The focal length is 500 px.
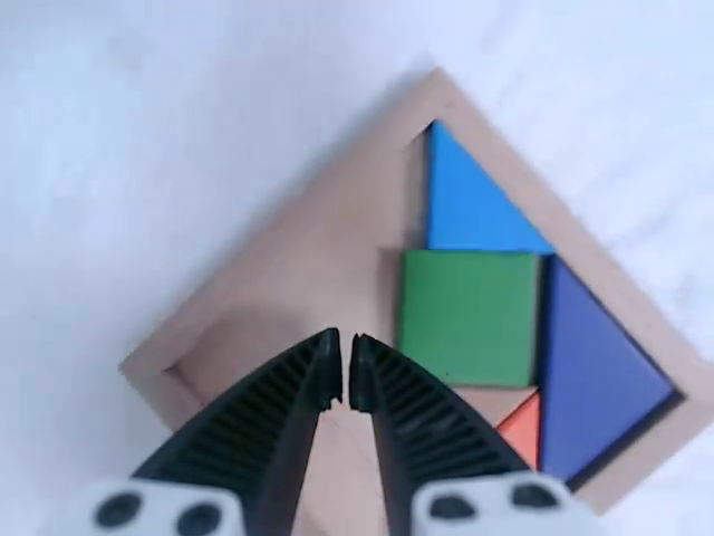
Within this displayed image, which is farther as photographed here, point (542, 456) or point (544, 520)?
point (542, 456)

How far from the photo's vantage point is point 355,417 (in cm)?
14.1

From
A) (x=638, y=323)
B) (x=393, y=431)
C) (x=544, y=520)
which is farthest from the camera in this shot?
(x=638, y=323)

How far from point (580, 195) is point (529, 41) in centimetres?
4.4

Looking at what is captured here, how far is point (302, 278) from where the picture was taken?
13.9cm

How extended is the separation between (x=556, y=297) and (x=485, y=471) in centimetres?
6.4

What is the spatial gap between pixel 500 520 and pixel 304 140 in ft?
0.346

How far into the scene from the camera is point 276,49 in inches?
5.44

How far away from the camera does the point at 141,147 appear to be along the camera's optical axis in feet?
0.461

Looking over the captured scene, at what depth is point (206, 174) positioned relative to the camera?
0.140 meters

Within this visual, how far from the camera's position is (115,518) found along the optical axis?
70mm

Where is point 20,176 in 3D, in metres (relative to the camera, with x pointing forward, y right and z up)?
(0.142, -0.098, 0.026)

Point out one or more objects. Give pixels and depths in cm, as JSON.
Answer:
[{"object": "tray", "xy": [302, 280], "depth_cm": 13.9}, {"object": "green square", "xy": [469, 316], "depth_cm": 13.3}]

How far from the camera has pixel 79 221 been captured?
5.60 inches

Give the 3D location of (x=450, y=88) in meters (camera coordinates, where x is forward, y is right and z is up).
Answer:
(0.130, 0.021, 0.046)

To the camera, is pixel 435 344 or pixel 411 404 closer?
pixel 411 404

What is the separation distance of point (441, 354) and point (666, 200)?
0.075m

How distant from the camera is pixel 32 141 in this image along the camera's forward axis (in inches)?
5.56
